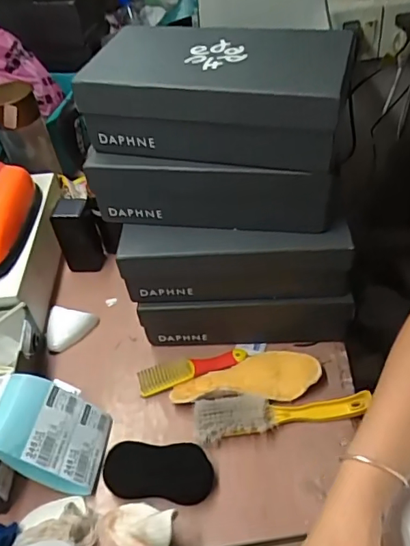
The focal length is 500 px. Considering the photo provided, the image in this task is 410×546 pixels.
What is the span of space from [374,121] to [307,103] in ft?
1.408

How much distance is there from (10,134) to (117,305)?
1.184 feet

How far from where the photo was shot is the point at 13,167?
30.92 inches

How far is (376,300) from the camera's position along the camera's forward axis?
1.119 metres

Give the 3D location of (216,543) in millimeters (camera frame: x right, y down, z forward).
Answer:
(13, 310, 572)

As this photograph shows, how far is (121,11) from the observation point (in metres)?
1.142

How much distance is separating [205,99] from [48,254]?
41.8 cm

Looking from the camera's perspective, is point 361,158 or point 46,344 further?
point 361,158

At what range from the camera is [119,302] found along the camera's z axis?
81.8 cm

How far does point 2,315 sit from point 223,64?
1.499 ft

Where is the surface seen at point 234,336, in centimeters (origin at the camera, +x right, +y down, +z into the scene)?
(4.4, 9.5, 74.0)

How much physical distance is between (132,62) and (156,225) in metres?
0.220

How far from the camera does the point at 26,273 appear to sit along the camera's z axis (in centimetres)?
75.0

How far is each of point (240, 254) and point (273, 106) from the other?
0.185 m

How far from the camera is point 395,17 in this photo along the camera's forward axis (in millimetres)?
832

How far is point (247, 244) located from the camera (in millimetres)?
620

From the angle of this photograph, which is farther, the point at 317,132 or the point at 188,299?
the point at 188,299

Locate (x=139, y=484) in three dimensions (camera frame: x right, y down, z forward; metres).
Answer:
(-0.079, 0.254, 0.603)

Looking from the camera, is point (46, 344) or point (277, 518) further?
point (46, 344)

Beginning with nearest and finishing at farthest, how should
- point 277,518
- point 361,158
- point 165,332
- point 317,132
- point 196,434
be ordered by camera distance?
1. point 317,132
2. point 277,518
3. point 196,434
4. point 165,332
5. point 361,158

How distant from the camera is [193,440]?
63.9cm

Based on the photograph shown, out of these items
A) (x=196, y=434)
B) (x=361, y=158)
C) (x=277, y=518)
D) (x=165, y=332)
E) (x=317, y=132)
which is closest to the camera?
(x=317, y=132)

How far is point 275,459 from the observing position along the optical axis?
2.044ft
